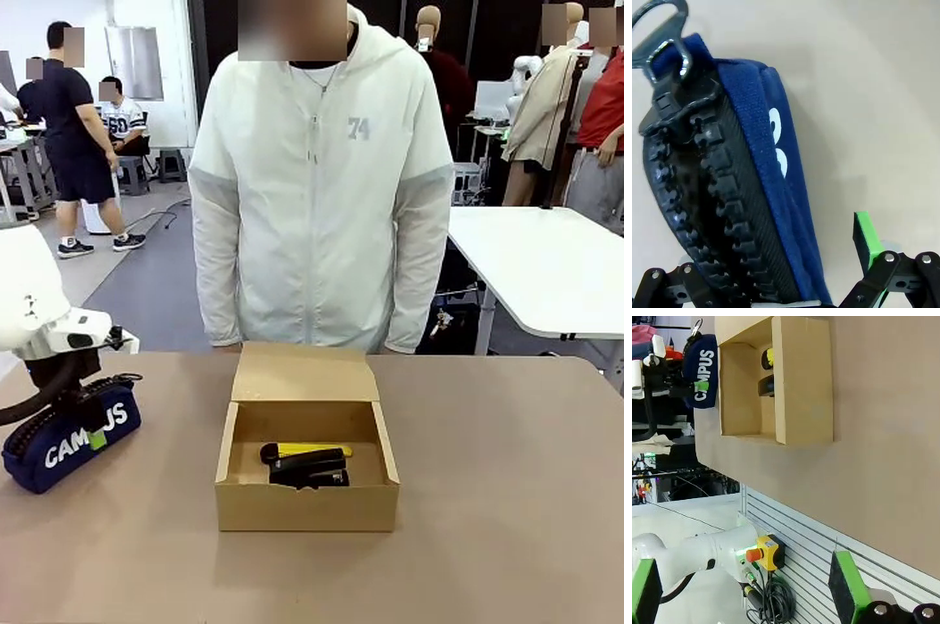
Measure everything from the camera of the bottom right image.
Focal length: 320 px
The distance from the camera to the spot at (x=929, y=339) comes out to 307 mm.
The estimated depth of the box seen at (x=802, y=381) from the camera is 425 mm.
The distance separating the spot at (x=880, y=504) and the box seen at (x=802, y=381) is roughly 192 mm.
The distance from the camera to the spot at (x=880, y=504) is 403 mm.
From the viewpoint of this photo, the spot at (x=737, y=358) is 612 mm away.
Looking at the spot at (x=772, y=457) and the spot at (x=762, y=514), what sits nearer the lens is the spot at (x=772, y=457).
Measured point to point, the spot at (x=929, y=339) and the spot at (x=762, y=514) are 771 mm apart.
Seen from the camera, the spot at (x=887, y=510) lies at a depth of 392 mm.
